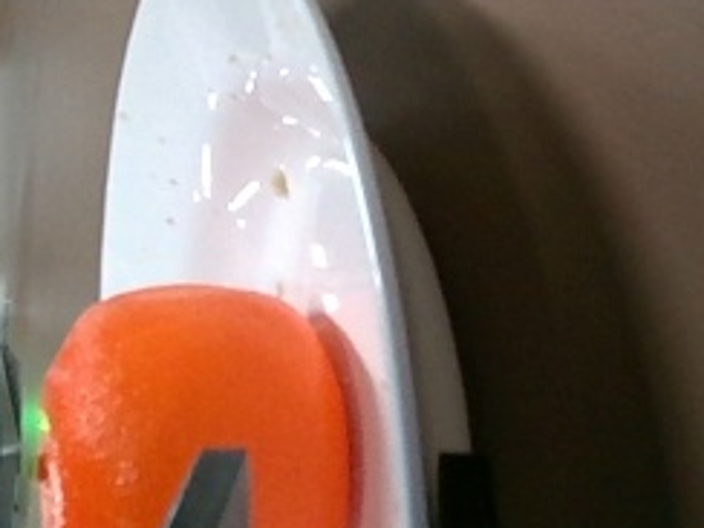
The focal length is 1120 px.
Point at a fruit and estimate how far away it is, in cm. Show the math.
Location: (163, 376)
Endpoints: (43, 453), (351, 473)
Size in pixels = sqrt((351 - 43)^2 + (473 - 453)^2) = 309 px
True size: about 5.6 cm
Depth = focal length * true size / size in pixels = 1120 * 5.6 / 309 = 20.3 cm
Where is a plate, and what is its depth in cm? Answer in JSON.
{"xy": [246, 180], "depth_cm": 27.0}
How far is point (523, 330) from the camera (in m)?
0.18
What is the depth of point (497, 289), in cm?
18.7
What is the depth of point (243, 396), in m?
0.20
